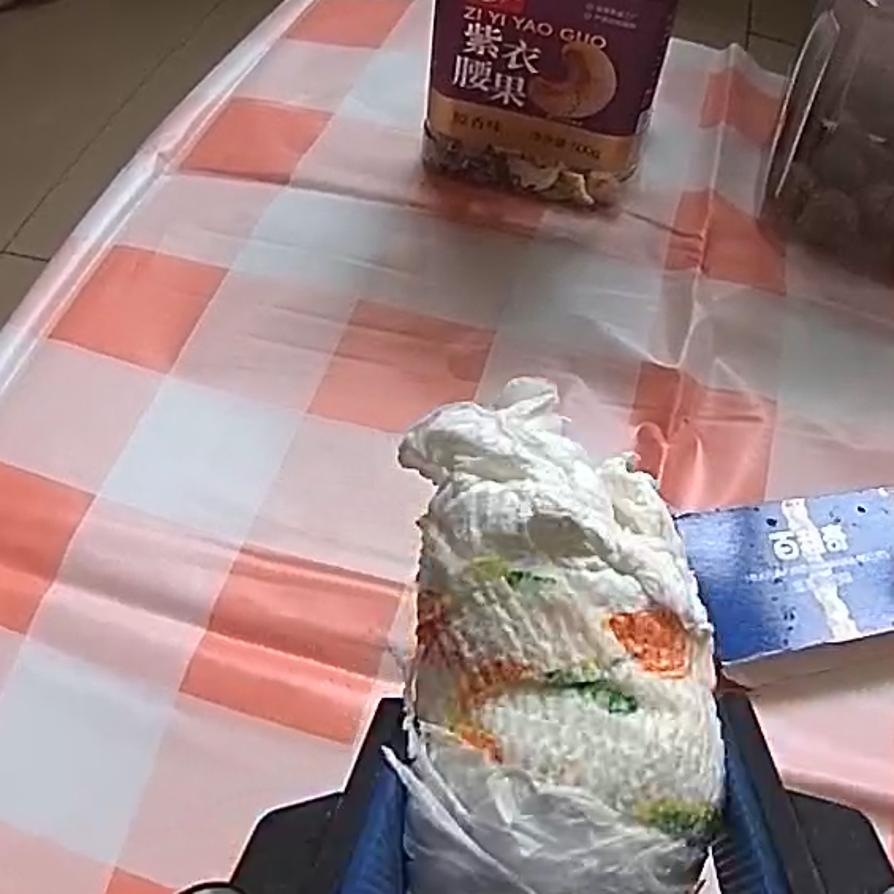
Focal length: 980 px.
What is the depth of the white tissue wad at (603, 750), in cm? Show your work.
Actual span ≈ 3.4 cm
Edge pixels: (412, 754), (722, 749)
Apparent span = √((722 − 412)² + (754 − 749)²) = 310 px
Depth = focal length × actual span / apparent span = 980 × 3.4 / 310 = 10.7 cm
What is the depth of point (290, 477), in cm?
32.1
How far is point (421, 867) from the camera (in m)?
0.10
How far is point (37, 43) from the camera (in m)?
0.90
